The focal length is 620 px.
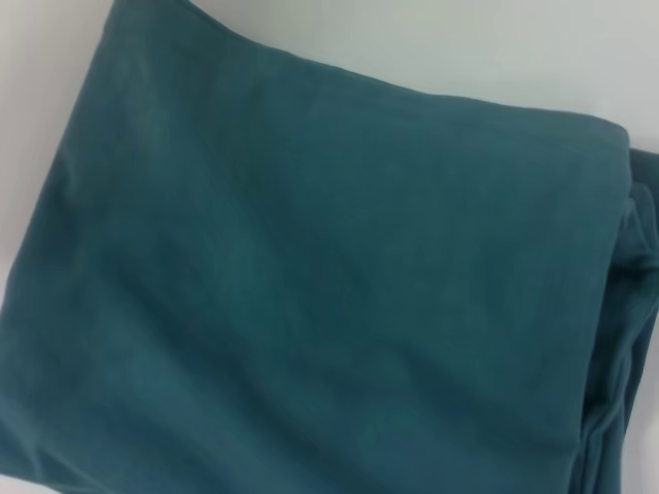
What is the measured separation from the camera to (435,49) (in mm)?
303

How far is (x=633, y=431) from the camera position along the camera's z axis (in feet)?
0.84

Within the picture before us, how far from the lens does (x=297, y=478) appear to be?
0.23 metres

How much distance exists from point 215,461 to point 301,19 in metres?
0.21

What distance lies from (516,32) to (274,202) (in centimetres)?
14.5

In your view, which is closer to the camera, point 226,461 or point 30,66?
point 226,461

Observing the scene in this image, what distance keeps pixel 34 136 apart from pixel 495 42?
8.89 inches

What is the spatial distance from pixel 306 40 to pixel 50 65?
0.413 feet

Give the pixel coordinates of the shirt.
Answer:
(310, 289)

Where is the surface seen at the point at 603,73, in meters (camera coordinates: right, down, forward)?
(0.125, -0.082, 0.293)

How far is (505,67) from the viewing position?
29.8cm

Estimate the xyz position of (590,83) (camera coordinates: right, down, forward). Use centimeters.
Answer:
(11.8, -7.7, 29.3)

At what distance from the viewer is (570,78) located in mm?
294

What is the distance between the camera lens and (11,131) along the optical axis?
304 millimetres

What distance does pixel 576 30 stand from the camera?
0.982 ft

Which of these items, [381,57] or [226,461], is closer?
[226,461]

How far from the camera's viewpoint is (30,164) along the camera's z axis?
30.0 cm
